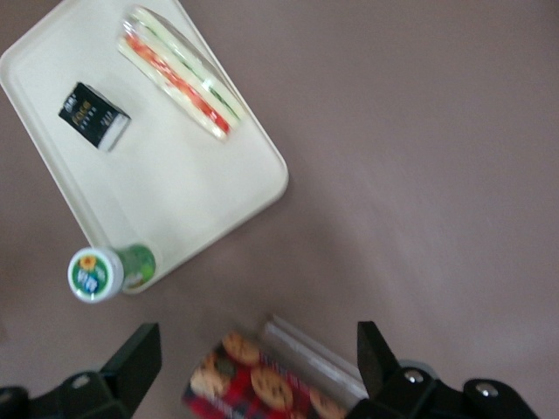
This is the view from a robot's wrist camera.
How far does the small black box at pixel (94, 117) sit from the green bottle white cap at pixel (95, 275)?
The distance separating the green bottle white cap at pixel (95, 275) and the small black box at pixel (94, 117) is roughly 7.7 inches.
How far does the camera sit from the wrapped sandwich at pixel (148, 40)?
The distance from the camera to the wrapped sandwich at pixel (148, 40) comes out to 14.4 inches.
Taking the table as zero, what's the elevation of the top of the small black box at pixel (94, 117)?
The top of the small black box at pixel (94, 117) is 1.2 inches above the table.
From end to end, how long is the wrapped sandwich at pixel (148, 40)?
Measured end to end, the wrapped sandwich at pixel (148, 40) is approximately 6.6 inches.
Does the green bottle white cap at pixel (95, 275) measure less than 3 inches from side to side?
yes
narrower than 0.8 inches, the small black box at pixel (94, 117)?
no
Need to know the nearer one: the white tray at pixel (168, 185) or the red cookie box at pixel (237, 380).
Looking at the white tray at pixel (168, 185) and the red cookie box at pixel (237, 380), the camera sits closer to the red cookie box.
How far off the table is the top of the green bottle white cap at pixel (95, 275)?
Measured up from the table, the highest point of the green bottle white cap at pixel (95, 275) is at 3.3 inches.
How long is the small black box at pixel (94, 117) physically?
Based on the photo, the length of the small black box at pixel (94, 117) is estimated at 3.0 inches.
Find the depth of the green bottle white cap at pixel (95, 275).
The z-distance from the camera to the green bottle white cap at pixel (95, 275) is 13.6 inches.
